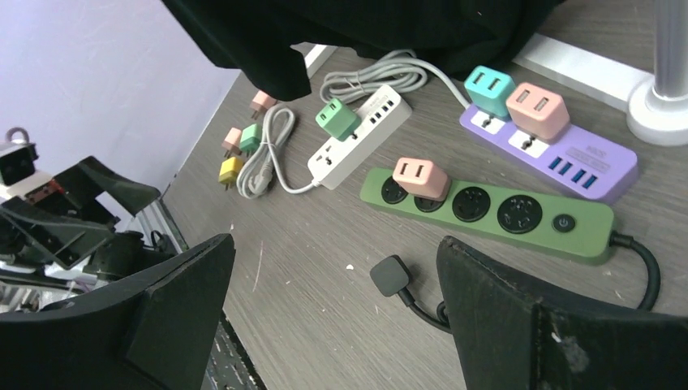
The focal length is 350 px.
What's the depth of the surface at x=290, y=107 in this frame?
~641 mm
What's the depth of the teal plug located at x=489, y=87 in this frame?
~318 mm
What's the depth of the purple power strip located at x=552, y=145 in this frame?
~309 mm
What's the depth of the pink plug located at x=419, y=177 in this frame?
~327 mm
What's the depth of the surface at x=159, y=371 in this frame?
~89 mm
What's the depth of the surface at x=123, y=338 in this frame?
~75 mm
